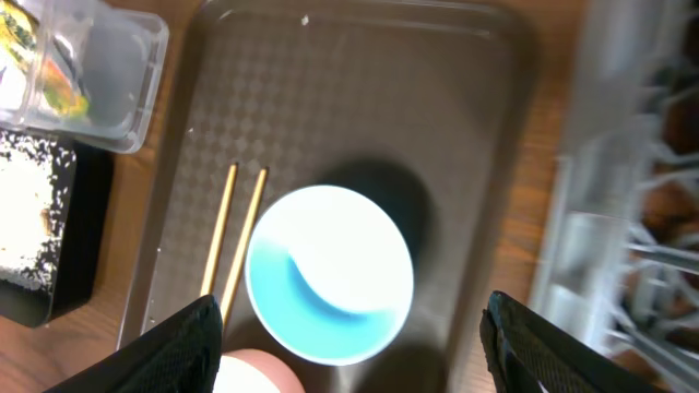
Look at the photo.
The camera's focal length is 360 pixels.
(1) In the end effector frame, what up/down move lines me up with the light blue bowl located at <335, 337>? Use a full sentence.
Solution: Measured in the wrist cam image, the light blue bowl located at <335, 337>'s vertical distance from the end effector's aim line is 13 cm down.
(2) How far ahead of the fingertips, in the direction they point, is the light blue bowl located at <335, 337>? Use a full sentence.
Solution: The light blue bowl located at <335, 337> lies ahead of the gripper tips, along the gripper axis, by 12 cm.
